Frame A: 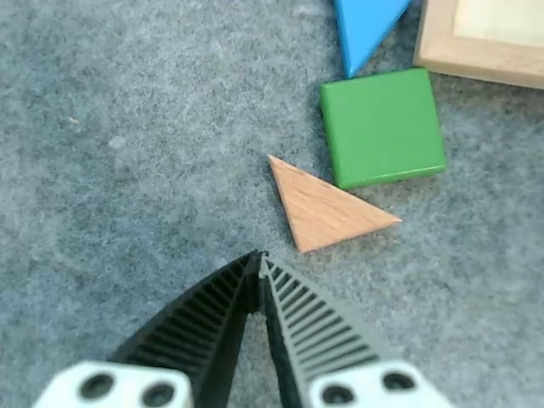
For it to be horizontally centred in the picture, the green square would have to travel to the left.
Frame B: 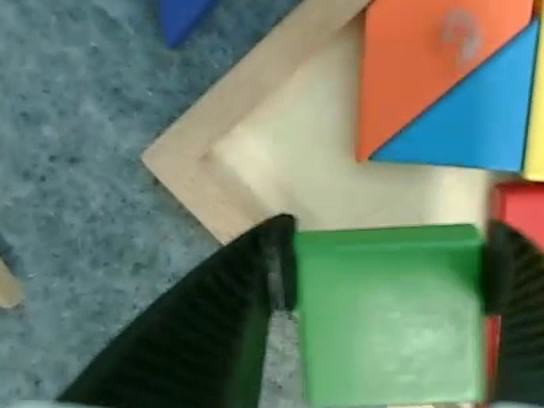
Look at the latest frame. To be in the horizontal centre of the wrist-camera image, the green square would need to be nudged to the left.
